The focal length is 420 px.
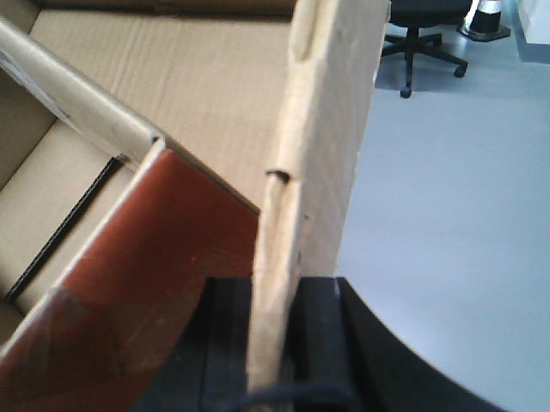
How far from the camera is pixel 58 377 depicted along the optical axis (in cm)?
15.0

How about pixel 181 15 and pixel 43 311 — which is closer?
pixel 43 311

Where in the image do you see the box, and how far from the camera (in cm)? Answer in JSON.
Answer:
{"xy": [172, 78], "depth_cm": 32.5}

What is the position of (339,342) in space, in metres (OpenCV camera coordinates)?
(0.013, 0.030, 0.084)

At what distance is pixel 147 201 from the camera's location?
14.7cm

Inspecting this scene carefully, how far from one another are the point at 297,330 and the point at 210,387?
23 millimetres

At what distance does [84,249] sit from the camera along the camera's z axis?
14.0cm

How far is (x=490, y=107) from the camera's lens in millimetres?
1449

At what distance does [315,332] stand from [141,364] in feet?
0.43

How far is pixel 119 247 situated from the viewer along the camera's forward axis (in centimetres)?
14.6

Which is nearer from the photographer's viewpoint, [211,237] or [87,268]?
[87,268]

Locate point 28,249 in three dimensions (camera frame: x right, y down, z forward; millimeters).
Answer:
(-178, 41, 310)

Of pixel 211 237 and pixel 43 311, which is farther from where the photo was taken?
pixel 211 237

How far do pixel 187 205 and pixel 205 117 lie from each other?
0.16 m

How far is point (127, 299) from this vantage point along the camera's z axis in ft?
0.53

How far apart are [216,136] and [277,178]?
205 mm

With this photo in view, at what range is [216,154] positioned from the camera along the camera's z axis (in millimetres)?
290

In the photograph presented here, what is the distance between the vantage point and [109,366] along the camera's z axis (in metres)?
0.17
